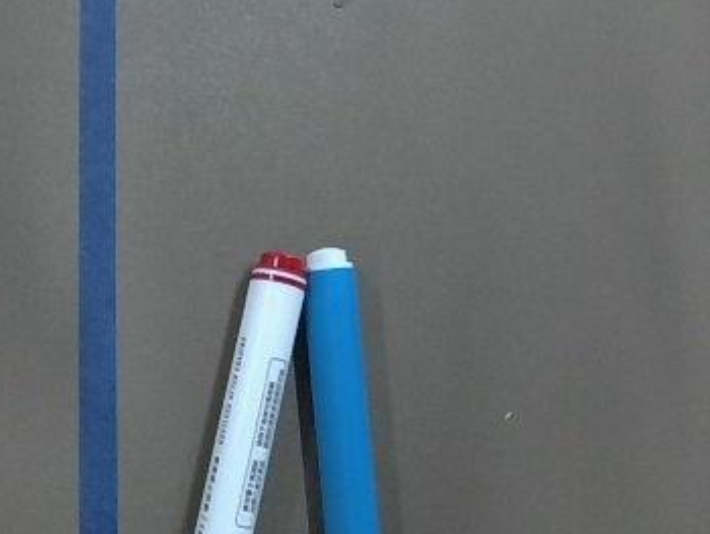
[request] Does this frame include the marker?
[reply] Yes
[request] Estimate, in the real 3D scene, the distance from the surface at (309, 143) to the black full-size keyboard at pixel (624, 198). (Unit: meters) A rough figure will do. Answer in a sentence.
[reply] I don't see a black full-size keyboard.
